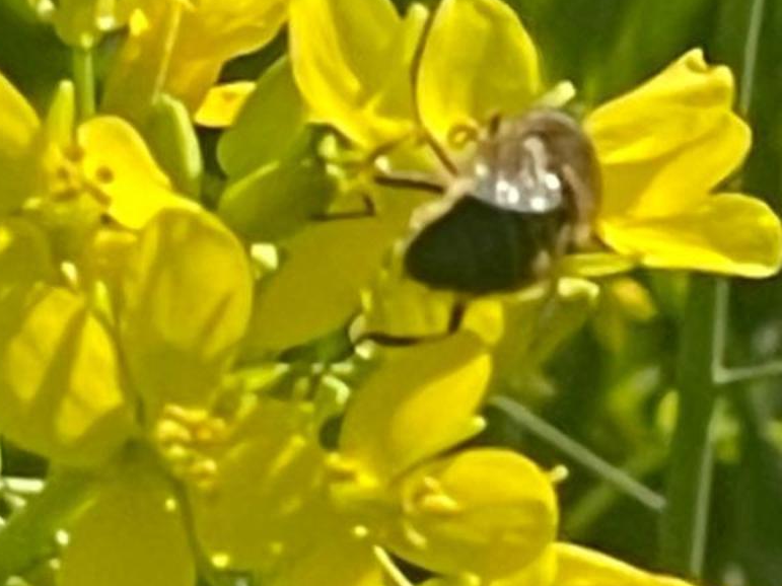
What's the as-the-crow-flies distance from the fly at pixel [508, 208] to the yellow flower at pixel [510, 80], in mm? -> 11
Need depth of the fly at pixel [508, 208] from the camera. [mm] -> 221
Kindly provide the distance between the spot at [60, 428] and the spot at [494, 317]. [mm] -> 20
How far off is the yellow flower at pixel [510, 80] from whoever took this picture, in mm? -> 230
Quick one: depth of the spot at [115, 496], in mm? -> 223
Distance from the spot at [536, 191] to the spot at [115, 496], in mm? -> 23
Camera-to-spot at [494, 317] range, in mm? -> 227
